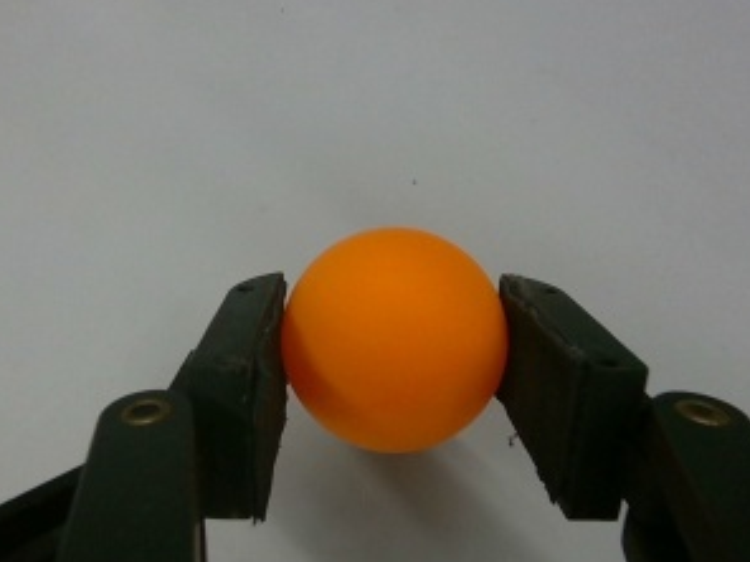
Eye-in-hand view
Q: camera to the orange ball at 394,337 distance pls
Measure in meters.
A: Approx. 0.078 m.
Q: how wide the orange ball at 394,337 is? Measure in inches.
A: Approx. 1.4 in.
